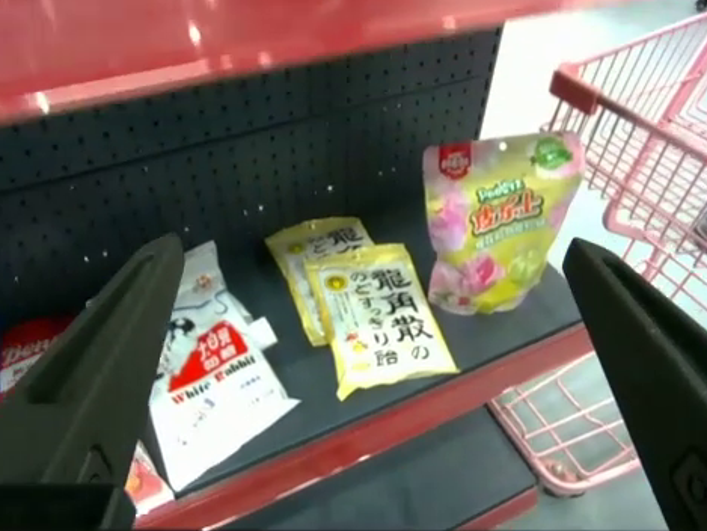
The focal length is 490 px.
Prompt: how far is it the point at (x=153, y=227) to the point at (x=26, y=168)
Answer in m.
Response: 0.143 metres

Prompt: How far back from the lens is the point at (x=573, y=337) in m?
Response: 0.590 metres

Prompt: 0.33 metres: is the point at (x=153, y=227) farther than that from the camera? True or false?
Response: True

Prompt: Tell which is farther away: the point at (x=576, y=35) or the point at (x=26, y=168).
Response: The point at (x=576, y=35)

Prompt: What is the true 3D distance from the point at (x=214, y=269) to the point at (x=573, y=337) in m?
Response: 0.427 metres

